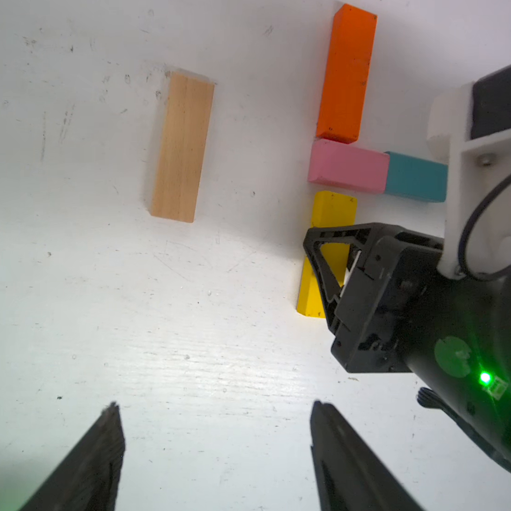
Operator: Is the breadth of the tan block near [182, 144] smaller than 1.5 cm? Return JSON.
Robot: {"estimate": false}
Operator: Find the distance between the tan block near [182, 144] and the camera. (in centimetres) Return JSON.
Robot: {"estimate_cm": 20.7}
